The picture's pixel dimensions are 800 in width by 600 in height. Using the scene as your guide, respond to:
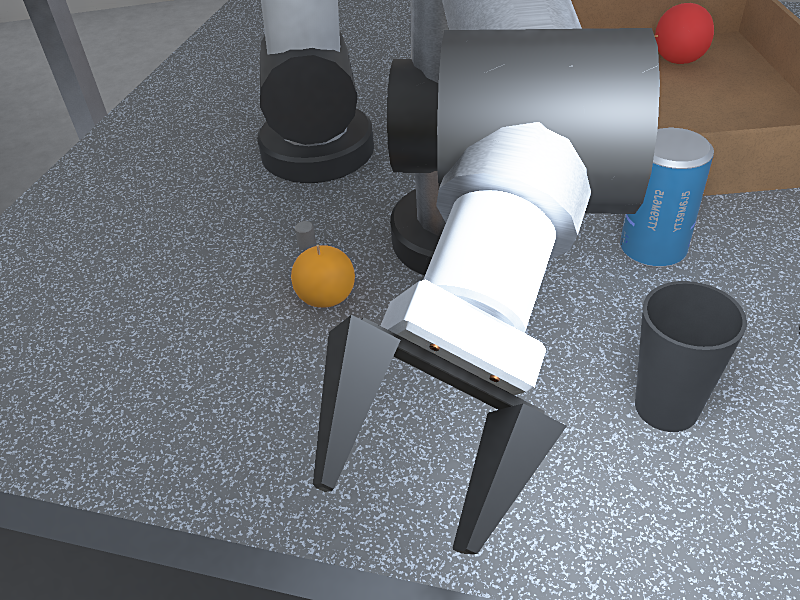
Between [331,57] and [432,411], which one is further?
[331,57]

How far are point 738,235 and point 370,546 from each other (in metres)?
0.498

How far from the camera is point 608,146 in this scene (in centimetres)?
38.1

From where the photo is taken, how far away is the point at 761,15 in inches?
40.52

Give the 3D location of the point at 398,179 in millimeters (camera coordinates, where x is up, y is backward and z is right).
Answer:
(142, -871, -2)

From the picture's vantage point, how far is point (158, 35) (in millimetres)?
3532

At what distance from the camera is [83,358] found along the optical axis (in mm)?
686

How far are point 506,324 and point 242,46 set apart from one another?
95.8 cm

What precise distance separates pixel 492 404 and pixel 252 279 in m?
0.434

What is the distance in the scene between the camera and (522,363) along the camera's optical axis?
1.174 ft

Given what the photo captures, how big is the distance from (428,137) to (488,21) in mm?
214

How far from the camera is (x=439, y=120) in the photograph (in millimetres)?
387

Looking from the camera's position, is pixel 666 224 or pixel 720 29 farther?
pixel 720 29

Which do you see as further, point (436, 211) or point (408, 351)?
point (436, 211)

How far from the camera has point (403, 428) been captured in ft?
1.985

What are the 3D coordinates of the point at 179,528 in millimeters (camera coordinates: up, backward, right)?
(-170, -550, -164)

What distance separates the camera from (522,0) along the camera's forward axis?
1.409 ft
